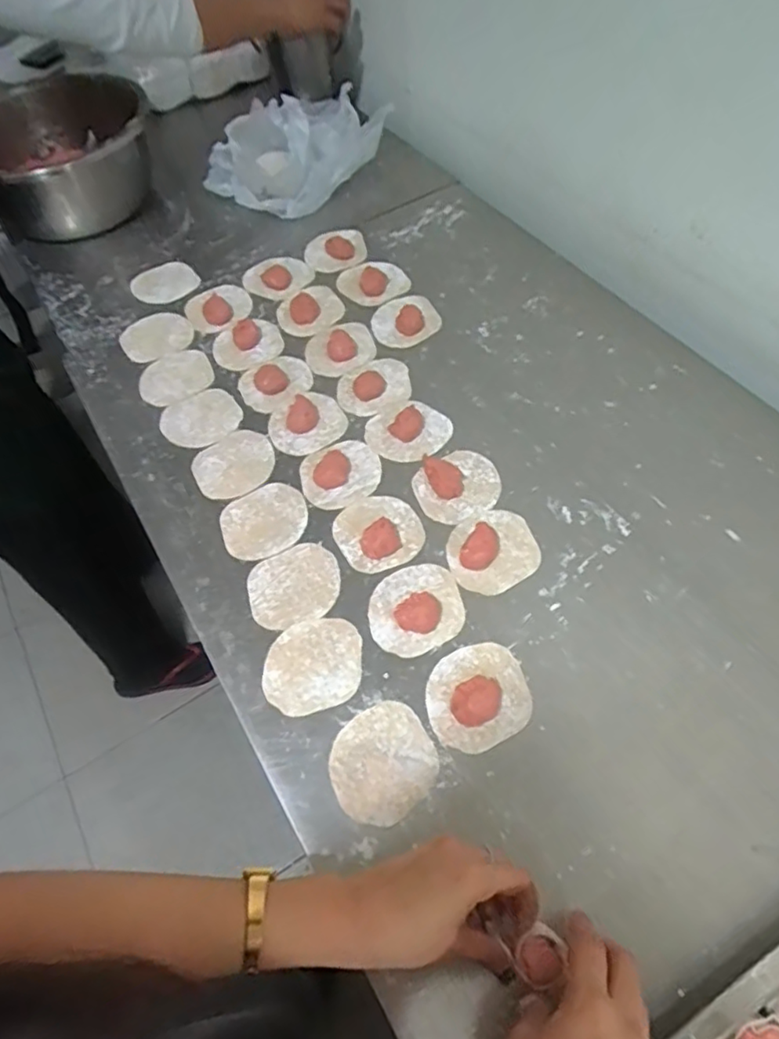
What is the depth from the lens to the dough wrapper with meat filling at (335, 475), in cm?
64.5
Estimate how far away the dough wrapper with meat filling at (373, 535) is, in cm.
59.9
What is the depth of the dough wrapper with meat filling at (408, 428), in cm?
66.7
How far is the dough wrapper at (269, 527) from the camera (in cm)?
62.5
